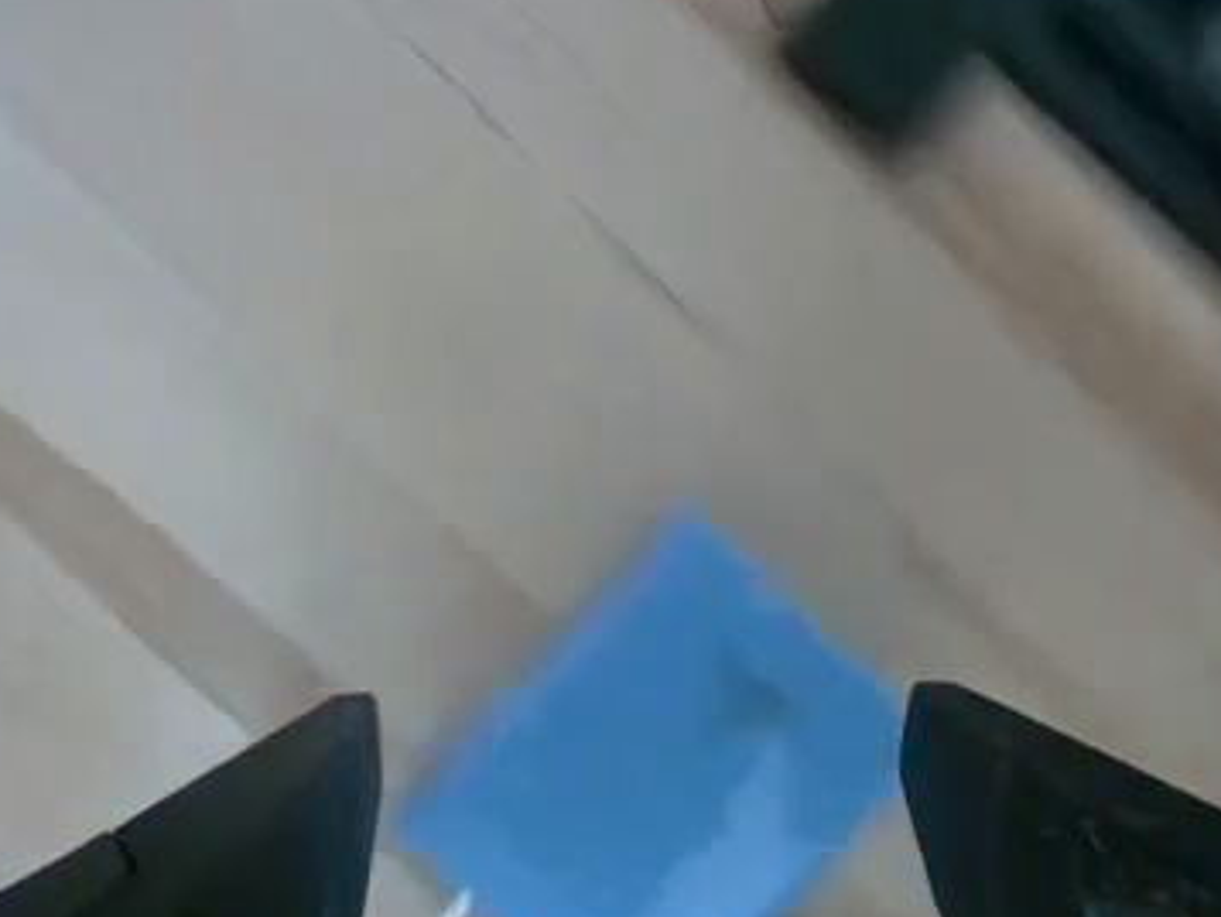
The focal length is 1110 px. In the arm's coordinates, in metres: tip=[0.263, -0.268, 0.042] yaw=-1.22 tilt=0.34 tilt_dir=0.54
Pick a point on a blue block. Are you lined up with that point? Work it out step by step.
Blue block: pixel (641, 805)
Where the gripper would land: (651, 696)
Offset right in the picture ≈ -0.002 m
Offset up in the picture ≈ -0.013 m
Picture right, in the arm's axes = (cos(yaw), sin(yaw)) = (cos(-1.22), sin(-1.22)) = (0.344, -0.939)
Picture up, in the arm's axes = (-sin(yaw), cos(yaw)) = (0.939, 0.344)
Move = offset right · picture right + offset up · picture up = -0.002 · (0.344, -0.939) + (-0.013) · (0.939, 0.344) = (-0.013, -0.003) m
Goal = tip + move = (0.263, -0.268) + (-0.013, -0.003) = (0.250, -0.271) m
Distance to move = √((-0.013)² + (-0.003)²) = 0.013 m
Lined up (within 0.02 m)? 0.013 < 0.02, so yes
